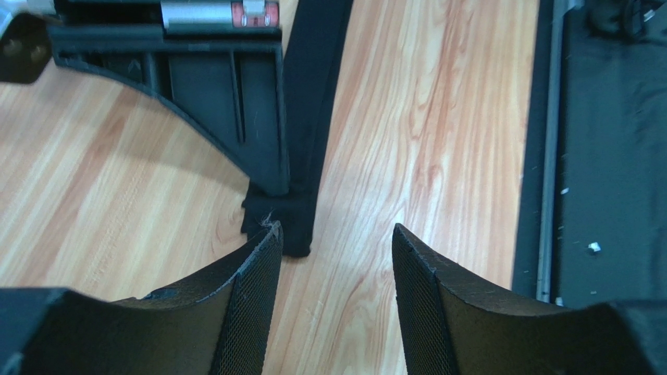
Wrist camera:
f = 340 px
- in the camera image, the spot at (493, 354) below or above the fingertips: Below.
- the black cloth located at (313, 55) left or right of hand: Left.
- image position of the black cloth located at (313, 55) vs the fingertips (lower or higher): Higher.
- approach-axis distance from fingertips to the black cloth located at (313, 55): 15 centimeters.
